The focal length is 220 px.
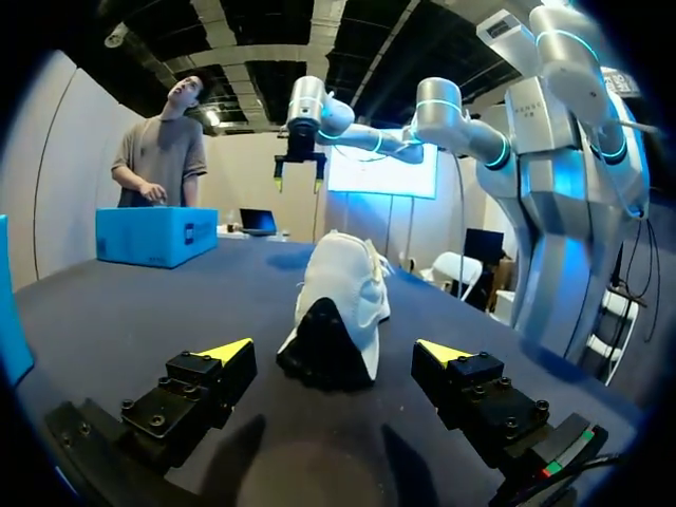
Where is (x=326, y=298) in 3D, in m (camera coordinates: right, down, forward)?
(-0.007, 0.028, 0.157)

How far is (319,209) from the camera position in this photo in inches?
94.03

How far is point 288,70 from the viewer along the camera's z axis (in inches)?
136.09

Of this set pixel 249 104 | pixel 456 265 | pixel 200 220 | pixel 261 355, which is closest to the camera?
pixel 261 355

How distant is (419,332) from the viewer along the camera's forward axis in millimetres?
283

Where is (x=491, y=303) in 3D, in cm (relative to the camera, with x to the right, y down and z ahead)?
(182.4, 52.6, 212.6)

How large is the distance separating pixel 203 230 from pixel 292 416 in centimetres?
64.4

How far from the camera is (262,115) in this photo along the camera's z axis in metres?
4.535

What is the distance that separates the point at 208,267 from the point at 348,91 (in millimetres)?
5436

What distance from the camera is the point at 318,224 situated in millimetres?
2421

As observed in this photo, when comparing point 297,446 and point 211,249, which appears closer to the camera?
point 297,446

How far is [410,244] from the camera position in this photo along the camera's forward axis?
2395mm

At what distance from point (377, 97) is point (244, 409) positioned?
5.337 meters

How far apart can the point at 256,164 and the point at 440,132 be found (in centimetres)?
236.6

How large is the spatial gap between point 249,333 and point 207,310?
87 mm

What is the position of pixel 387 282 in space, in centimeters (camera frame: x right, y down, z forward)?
(12.4, 5.8, 53.5)

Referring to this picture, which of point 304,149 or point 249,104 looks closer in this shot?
point 304,149

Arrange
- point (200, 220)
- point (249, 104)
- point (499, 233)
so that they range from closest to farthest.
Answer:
1. point (200, 220)
2. point (499, 233)
3. point (249, 104)

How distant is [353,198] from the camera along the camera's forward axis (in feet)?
7.532

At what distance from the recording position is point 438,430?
0.380ft

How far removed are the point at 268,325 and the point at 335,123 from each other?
1.964ft

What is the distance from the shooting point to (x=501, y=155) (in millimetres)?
467

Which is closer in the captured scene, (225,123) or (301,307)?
(301,307)
